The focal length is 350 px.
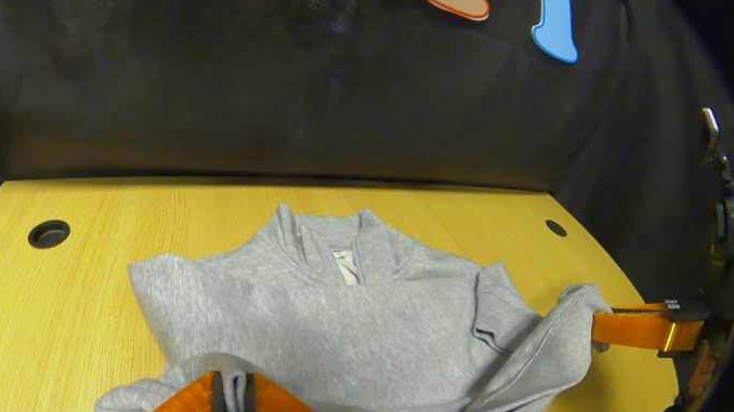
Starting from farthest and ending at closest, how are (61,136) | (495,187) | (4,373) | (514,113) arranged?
(495,187) → (514,113) → (61,136) → (4,373)

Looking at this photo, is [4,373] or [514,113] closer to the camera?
[4,373]

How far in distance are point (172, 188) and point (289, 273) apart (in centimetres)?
21.5

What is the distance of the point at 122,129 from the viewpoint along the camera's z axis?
327 mm

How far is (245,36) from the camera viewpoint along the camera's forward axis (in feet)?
1.041

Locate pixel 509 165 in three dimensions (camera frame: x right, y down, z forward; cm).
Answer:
(27.2, -8.5, 60.7)

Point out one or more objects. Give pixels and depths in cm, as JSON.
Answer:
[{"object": "grey sweatshirt", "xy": [348, 333], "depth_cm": 28.0}, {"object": "black cloth wall", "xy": [218, 94], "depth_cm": 35.0}, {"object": "wooden table", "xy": [2, 355], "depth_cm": 13.2}]

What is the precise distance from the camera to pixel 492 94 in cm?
49.2

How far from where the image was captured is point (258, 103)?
37.7 cm

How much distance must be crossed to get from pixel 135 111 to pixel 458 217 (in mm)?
476

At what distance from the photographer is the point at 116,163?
35.2 cm

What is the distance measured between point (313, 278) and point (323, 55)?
0.280 metres

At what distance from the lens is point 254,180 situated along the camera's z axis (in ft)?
1.506

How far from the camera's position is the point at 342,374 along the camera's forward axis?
0.244 m

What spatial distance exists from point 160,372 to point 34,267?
0.194 metres

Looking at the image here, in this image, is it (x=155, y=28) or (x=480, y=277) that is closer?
(x=155, y=28)

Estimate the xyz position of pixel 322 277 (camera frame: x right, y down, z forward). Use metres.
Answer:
(-0.042, 0.079, 0.330)

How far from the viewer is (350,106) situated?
42.7 centimetres
